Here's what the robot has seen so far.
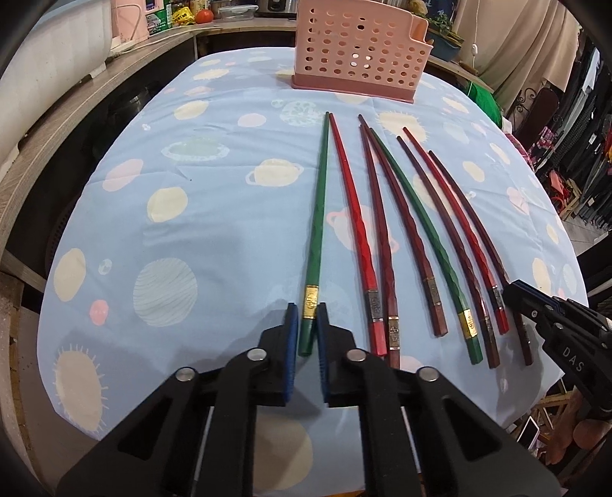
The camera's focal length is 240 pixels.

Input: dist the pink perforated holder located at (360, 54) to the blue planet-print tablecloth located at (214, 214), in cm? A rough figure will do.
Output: 27 cm.
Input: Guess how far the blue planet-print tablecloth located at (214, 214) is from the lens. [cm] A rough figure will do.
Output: 16 cm.
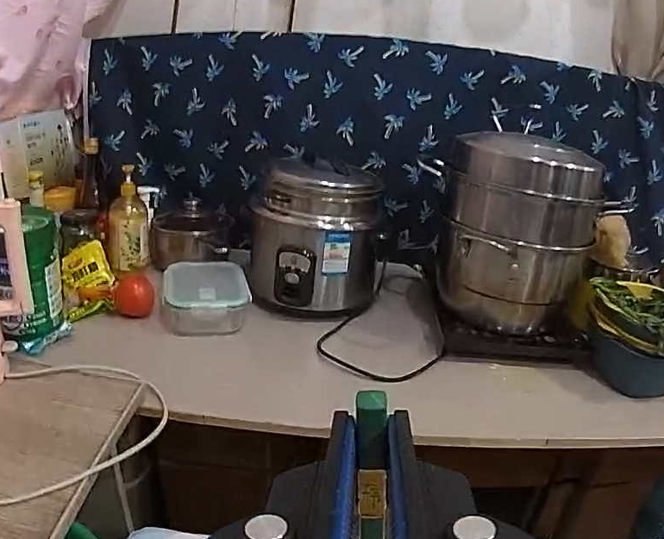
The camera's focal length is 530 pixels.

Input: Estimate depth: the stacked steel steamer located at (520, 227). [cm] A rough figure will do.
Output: 81 cm.
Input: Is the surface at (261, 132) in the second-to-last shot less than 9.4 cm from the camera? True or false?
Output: False.
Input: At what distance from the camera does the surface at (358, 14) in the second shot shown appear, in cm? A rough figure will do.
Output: 114 cm.
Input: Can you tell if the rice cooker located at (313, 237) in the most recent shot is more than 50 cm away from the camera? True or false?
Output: True.
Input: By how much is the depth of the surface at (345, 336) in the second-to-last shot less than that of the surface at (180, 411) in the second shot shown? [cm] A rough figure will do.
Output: 58 cm.
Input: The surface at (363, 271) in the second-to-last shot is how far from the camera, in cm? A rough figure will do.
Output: 14 cm.
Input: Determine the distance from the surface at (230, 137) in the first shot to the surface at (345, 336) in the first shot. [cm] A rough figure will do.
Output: 20 cm.
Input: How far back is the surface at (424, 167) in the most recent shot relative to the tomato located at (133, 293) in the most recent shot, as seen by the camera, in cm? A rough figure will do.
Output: 26 cm.
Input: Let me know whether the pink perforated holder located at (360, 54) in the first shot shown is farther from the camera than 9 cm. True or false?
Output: True.
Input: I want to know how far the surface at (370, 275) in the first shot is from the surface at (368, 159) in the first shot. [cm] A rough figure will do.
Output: 11 cm.
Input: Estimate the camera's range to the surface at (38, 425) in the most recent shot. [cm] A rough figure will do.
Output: 56 cm.
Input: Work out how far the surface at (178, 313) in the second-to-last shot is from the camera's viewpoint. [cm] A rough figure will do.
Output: 12 cm.
